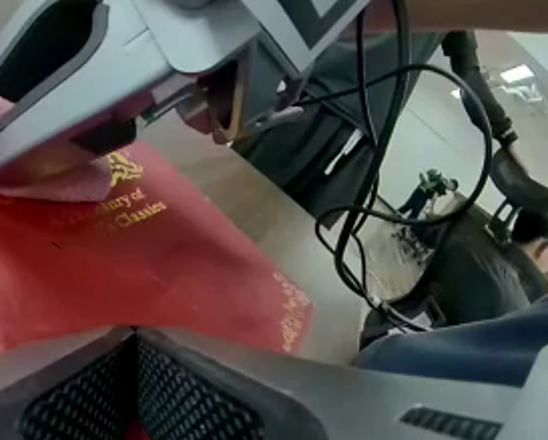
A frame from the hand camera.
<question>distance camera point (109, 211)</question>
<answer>0.144 m</answer>
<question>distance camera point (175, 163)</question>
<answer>0.359 m</answer>
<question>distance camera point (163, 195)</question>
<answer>0.189 m</answer>
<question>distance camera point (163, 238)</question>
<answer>0.161 m</answer>
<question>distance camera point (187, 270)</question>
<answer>0.157 m</answer>
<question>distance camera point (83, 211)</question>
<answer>0.131 m</answer>
